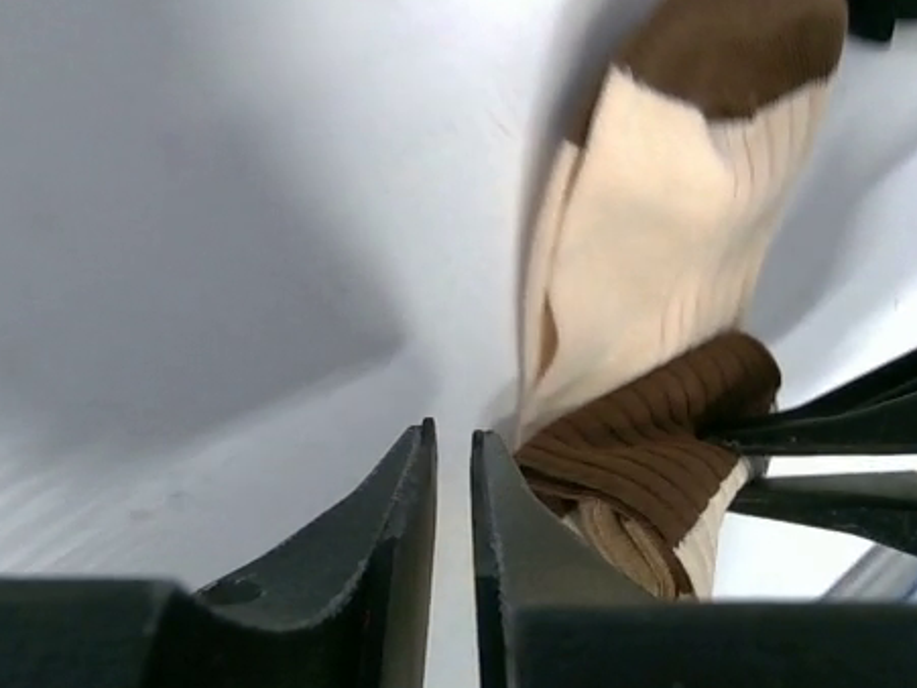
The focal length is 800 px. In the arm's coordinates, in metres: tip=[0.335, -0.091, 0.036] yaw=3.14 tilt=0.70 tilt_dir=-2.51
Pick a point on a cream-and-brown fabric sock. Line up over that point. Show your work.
Cream-and-brown fabric sock: at (671, 180)
Going straight down, the gripper lands at: (383, 379)
Gap right in the picture ~ 0.065 m
Gap up in the picture ~ 0.037 m
Picture right, in the arm's axes = (cos(yaw), sin(yaw)) = (cos(3.14), sin(3.14)) = (-1.000, 0.002)
Picture up, in the arm's axes = (-sin(yaw), cos(yaw)) = (-0.002, -1.000)
Move = gap right * picture right + gap up * picture up = 0.065 * (-1.000, 0.002) + 0.037 * (-0.002, -1.000) = (-0.065, -0.037) m
Target = tip + move = (0.335, -0.091) + (-0.065, -0.037) = (0.270, -0.128) m
Distance to move = sqrt((-0.065)**2 + (-0.037)**2) = 0.075 m
Lined up to begin with (within 0.02 m)? 0.075 >= 0.02, so no
